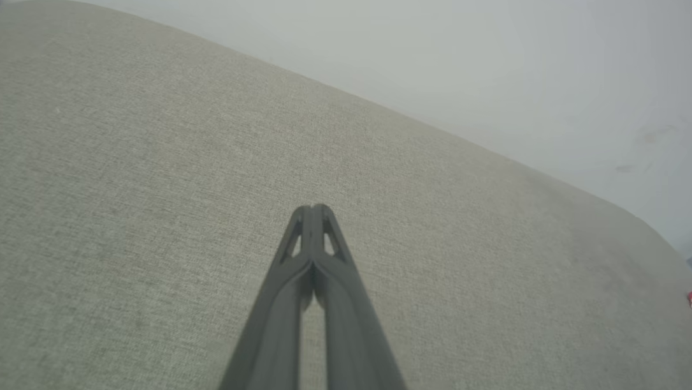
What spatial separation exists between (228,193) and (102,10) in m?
0.374

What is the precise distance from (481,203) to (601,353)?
0.165m

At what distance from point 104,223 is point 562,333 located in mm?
348

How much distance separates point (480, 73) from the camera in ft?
2.053

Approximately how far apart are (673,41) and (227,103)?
0.802 metres

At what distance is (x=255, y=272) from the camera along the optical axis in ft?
0.638

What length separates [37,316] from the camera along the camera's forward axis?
136 mm

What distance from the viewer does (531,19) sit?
1.841 ft

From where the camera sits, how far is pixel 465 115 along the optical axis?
68.5 centimetres

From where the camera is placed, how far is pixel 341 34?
58.3 cm

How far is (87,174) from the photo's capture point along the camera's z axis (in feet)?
0.629

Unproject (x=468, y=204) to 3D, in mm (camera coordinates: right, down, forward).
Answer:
(129, 10, 339)

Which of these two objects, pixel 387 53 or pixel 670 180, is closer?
pixel 387 53

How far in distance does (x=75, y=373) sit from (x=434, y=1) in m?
0.652

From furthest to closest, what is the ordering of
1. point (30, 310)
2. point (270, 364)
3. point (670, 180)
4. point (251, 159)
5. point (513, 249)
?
point (670, 180)
point (513, 249)
point (251, 159)
point (30, 310)
point (270, 364)

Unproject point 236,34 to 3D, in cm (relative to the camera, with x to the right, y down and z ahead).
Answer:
(-21.1, -31.0, 58.4)

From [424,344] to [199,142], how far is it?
227 millimetres

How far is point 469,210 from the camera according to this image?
333 mm

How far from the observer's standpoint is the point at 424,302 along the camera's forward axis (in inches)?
9.08

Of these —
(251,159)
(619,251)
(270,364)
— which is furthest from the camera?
(619,251)

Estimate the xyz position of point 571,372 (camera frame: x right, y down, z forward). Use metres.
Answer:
(0.172, 0.136, 0.243)

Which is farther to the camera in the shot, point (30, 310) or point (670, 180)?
point (670, 180)

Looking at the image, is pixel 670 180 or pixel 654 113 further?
pixel 670 180
